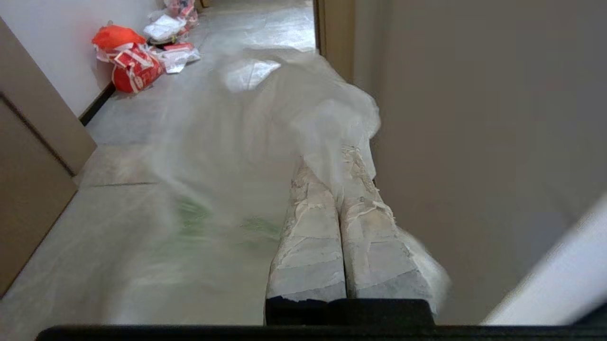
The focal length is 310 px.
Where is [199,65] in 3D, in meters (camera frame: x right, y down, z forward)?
(-0.626, -0.638, 1.831)

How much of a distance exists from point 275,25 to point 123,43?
41.54 inches

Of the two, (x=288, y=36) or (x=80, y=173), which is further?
(x=288, y=36)

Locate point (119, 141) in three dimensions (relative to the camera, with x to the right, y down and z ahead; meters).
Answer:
(-0.824, -0.134, 1.360)

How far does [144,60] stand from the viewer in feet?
5.259

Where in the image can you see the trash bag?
[284,109]

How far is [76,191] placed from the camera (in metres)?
1.155

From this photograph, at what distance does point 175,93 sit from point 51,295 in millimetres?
1080

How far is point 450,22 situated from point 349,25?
0.396 metres

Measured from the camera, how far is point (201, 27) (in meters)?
2.294

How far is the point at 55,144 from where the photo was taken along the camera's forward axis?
112.3 centimetres

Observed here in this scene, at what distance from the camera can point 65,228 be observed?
1036mm

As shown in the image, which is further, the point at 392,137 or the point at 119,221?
the point at 119,221

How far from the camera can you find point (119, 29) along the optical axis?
153.1 cm

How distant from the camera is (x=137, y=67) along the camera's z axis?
1.576m

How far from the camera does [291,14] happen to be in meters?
2.328

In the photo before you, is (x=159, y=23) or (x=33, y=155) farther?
(x=159, y=23)

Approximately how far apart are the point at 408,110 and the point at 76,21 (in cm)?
169.6
